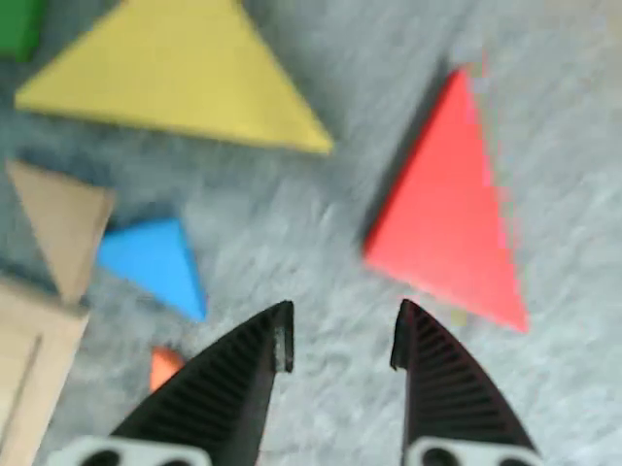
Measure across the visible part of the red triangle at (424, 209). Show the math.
Actual size ≈ 4.8 cm
Opposite edges: (365, 223), (499, 193)
Apparent size = √((499 − 365)² + (223 − 193)²) = 137 px
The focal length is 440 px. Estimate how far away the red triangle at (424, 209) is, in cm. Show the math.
Distance = focal length × actual size / apparent size = 440 × 4.8 / 137 = 15.4 cm
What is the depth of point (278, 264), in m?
0.158
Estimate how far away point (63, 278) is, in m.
0.134
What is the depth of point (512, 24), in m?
0.147
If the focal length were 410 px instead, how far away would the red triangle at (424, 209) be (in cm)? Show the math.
Distance = focal length × actual size / apparent size = 410 × 4.8 / 137 = 14.4 cm
